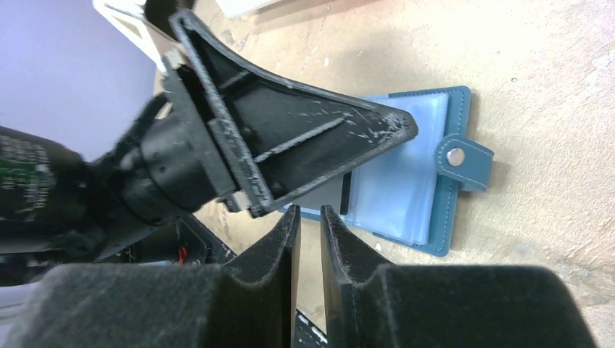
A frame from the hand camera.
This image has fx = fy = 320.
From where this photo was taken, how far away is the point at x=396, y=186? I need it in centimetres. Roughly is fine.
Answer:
Its depth is about 21 centimetres.
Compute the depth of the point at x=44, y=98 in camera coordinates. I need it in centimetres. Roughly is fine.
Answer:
56 centimetres or so.
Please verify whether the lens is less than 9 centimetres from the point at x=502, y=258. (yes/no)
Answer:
No
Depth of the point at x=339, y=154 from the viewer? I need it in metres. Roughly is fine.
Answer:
About 0.15 metres.
